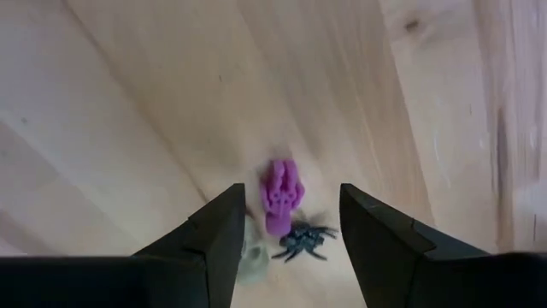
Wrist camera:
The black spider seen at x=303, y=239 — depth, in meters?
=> approximately 0.136 m
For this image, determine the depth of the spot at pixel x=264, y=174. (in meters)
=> approximately 0.120 m
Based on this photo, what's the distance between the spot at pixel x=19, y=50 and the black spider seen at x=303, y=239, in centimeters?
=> approximately 13.0 cm
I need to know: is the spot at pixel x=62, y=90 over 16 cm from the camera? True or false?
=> false
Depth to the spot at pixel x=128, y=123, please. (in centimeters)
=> approximately 10.2 cm
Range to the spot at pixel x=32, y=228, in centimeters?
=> approximately 11.8 cm
